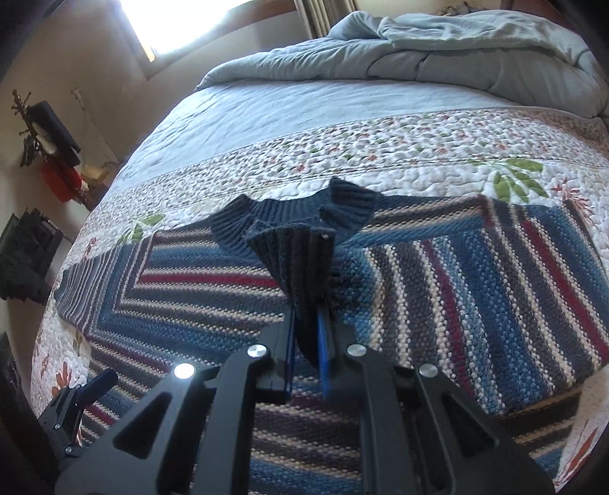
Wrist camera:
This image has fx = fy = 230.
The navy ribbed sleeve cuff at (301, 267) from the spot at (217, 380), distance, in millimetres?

Looks like 62 millimetres.

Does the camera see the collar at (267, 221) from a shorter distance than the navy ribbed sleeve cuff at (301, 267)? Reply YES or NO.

NO

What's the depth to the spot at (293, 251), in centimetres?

About 10.8 centimetres.

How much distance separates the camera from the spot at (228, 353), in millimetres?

About 169 millimetres from the camera.

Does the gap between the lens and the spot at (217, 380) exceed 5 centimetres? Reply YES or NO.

YES

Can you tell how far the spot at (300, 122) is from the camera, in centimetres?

43.6 centimetres from the camera.

